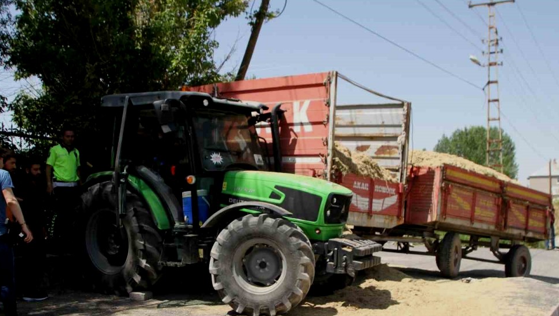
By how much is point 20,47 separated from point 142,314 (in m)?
5.89

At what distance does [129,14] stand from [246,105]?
4.82 meters

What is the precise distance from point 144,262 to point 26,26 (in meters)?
5.55

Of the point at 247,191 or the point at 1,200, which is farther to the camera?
the point at 247,191

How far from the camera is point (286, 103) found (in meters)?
8.81

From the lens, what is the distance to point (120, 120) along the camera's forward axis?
27.0 feet

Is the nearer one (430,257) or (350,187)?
(350,187)

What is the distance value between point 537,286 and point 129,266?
6.04 metres

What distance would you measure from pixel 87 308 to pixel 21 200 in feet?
5.06

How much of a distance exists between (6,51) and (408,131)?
6.98m

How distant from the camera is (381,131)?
10.6m

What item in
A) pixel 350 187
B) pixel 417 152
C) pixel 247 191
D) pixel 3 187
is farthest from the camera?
pixel 417 152

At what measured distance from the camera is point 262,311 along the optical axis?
670 cm

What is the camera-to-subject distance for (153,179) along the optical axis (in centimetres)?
762

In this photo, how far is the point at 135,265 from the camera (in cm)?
759

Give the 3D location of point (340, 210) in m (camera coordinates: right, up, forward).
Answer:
(0.72, -0.62, 7.26)

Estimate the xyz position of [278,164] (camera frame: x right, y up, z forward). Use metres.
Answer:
(-0.01, -0.10, 8.38)

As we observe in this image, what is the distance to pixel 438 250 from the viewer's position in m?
11.3

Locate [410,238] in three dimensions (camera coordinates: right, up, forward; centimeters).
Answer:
(233, -143, 1091)

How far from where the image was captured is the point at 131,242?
25.1 feet

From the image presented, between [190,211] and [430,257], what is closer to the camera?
[190,211]

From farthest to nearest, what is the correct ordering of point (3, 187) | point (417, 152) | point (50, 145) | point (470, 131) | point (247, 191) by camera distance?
point (470, 131)
point (417, 152)
point (50, 145)
point (247, 191)
point (3, 187)

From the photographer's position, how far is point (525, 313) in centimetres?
729
